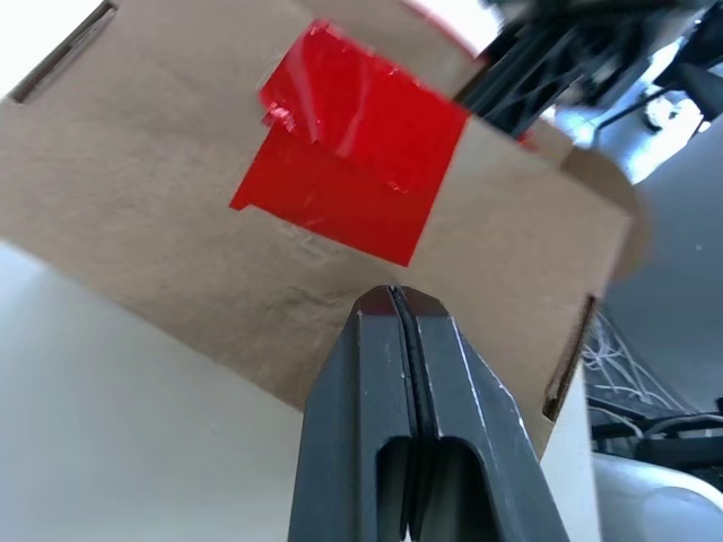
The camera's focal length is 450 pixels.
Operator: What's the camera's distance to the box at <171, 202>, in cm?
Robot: That's 9.8 centimeters.
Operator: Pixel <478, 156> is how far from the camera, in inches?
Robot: Around 4.7 inches.
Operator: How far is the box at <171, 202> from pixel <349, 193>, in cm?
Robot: About 4.1 centimeters apart.
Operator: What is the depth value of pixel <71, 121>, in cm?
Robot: I'd say 9.8 centimeters.
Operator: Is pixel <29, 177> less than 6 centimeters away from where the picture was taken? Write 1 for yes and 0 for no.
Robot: 0
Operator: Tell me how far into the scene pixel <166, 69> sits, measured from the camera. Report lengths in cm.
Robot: The depth is 10.6 centimeters.
